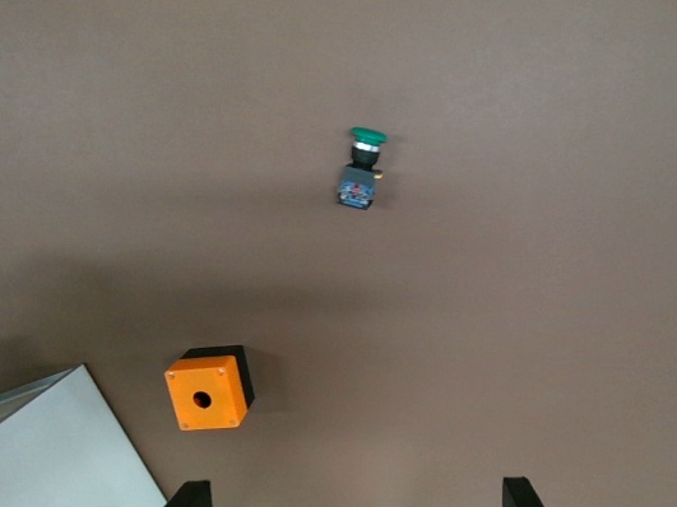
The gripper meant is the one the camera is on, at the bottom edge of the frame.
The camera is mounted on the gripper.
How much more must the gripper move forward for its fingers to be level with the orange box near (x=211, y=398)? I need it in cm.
39.6 cm
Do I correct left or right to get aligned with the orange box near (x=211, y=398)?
left
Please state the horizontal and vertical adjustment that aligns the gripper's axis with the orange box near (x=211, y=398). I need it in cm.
left: 19.2 cm / down: 9.1 cm
